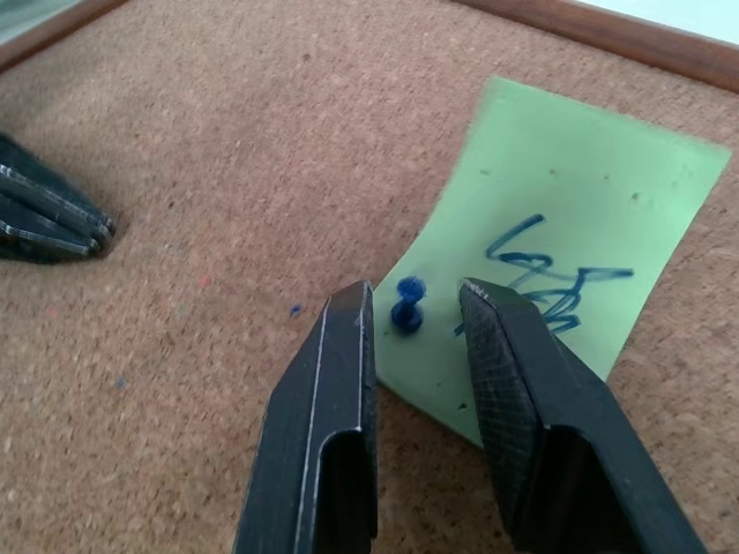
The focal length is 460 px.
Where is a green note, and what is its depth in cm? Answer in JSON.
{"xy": [568, 204], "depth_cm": 10.9}
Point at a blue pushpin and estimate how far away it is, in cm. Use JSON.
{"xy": [407, 314], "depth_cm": 10.4}
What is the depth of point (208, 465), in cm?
9.5
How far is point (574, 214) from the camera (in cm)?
10.7
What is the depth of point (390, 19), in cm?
17.6
